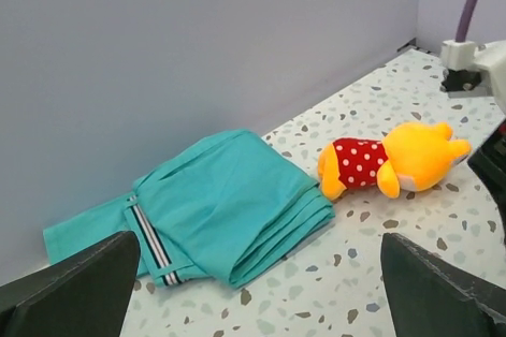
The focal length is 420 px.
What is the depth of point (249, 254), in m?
0.54
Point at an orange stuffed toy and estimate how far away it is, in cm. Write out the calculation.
Location: (417, 155)
Opposite edges: (321, 179), (469, 144)
Apparent span = √((469 - 321)² + (179 - 144)²) = 152 px
Actual span ≈ 20.2 cm
Depth = focal length × actual span / apparent span = 420 × 20.2 / 152 = 55.8 cm
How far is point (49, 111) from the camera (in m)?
0.55
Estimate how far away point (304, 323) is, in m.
0.49
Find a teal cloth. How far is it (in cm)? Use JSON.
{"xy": [228, 206], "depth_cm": 57.4}
